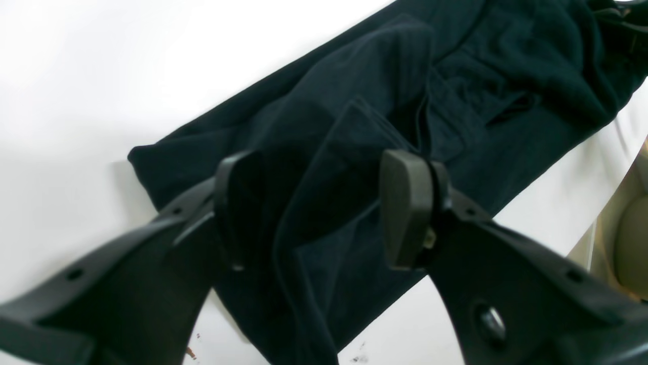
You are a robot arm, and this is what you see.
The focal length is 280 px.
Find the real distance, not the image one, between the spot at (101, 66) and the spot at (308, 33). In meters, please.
approx 0.123 m
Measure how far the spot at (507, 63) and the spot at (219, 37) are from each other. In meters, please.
~0.225 m
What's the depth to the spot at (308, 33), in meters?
Depth: 0.184 m.
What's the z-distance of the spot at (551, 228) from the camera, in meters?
About 0.281 m.
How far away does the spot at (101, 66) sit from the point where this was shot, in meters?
Its depth is about 0.153 m.
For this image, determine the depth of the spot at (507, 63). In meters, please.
Estimated at 0.229 m.
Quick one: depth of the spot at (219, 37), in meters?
That's 0.169 m.
